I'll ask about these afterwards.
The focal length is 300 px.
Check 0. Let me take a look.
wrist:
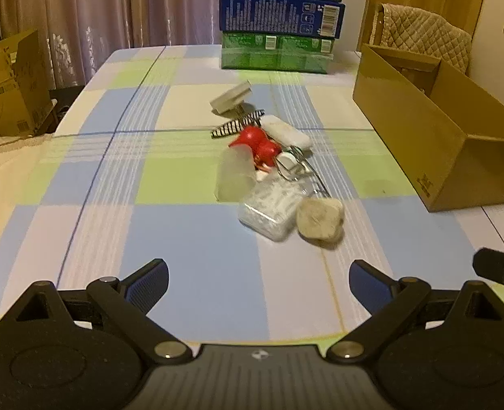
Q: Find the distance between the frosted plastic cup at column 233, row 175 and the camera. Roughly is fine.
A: Depth: 37 cm.
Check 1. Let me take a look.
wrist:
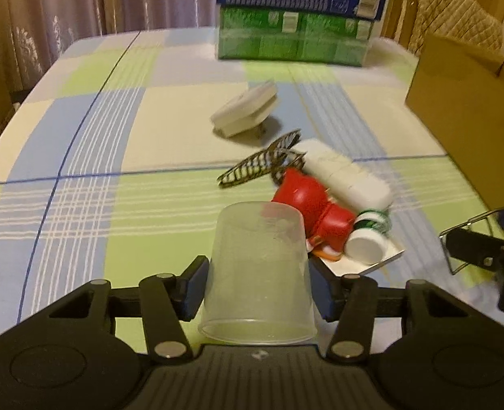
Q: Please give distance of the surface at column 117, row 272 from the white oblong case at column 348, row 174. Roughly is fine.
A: That's roughly 21 cm.
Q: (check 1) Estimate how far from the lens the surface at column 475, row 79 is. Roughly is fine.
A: That's 26 cm.
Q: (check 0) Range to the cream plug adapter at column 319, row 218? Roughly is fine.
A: 32 cm, roughly.
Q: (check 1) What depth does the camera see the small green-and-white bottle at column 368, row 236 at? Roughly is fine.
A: About 21 cm.
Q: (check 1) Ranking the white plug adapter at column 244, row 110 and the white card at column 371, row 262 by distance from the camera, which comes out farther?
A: Farther: the white plug adapter
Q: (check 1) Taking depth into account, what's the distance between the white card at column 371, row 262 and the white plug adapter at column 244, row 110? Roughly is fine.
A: Roughly 18 cm in a straight line.
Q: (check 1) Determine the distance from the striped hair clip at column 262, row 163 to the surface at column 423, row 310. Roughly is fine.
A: Straight line: 23 cm.
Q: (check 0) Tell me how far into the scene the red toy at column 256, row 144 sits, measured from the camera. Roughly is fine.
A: Roughly 41 cm.
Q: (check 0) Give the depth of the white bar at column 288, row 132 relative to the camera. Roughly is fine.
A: Roughly 45 cm.
